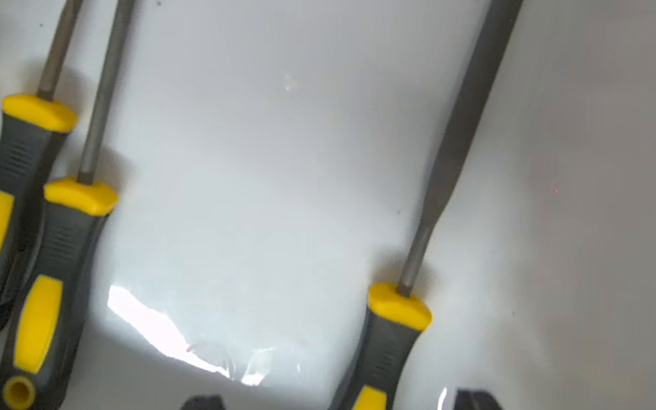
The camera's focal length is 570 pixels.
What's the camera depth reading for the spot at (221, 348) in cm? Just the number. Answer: 16.4
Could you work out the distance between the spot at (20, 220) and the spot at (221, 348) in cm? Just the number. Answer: 6.1
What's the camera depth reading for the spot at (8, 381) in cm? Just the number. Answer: 15.6
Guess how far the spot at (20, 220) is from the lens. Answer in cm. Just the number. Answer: 15.0
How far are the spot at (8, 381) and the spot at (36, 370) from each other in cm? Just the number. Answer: 0.8
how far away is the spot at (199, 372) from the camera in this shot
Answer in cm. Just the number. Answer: 16.6
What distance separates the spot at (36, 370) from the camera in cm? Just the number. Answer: 15.5
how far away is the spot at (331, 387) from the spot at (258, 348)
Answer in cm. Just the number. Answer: 2.2
